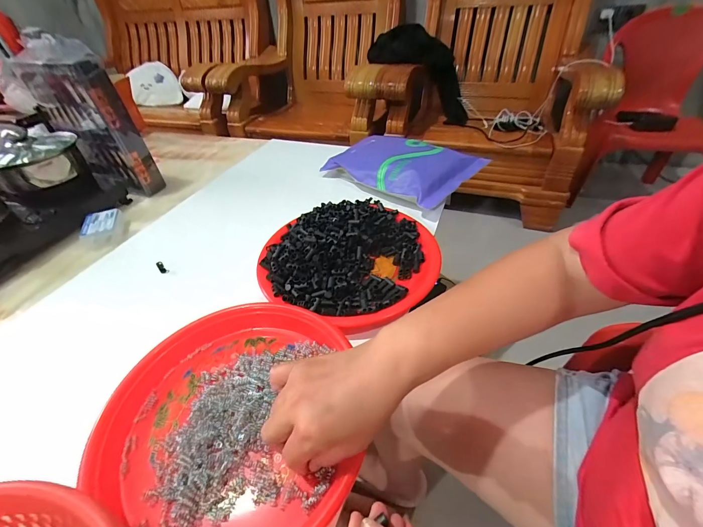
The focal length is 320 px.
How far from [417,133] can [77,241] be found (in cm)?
120.5

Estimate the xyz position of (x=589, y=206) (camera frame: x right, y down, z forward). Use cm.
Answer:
(99.7, -24.1, 134.1)

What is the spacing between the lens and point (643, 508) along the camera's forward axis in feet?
0.744

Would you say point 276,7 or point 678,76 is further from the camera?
point 276,7

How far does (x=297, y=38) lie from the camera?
5.645ft

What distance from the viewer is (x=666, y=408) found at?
0.669 ft

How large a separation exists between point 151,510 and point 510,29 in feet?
5.536

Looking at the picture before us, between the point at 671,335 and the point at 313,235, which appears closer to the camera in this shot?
the point at 671,335

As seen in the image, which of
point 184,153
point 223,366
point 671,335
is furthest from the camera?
point 184,153

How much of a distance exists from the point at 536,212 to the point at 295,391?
1.306 meters

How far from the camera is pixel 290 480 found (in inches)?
10.93

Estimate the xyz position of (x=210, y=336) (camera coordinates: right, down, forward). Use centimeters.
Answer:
(-17.3, 8.9, 39.3)

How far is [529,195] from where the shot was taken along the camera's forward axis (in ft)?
4.266

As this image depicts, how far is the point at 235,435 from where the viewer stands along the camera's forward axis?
0.303 meters

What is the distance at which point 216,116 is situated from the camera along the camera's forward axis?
62.50 inches

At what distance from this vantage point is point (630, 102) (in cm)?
125.0

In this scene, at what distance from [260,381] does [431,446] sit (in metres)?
0.217

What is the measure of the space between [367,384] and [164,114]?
2.409m

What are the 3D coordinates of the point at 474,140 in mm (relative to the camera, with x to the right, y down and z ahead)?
(489, -489, 1275)

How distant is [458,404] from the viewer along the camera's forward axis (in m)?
0.364

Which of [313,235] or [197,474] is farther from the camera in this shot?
[313,235]

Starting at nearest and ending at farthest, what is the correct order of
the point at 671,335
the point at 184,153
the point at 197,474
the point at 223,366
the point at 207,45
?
the point at 671,335
the point at 197,474
the point at 223,366
the point at 184,153
the point at 207,45

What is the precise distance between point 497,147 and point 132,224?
1.194 m
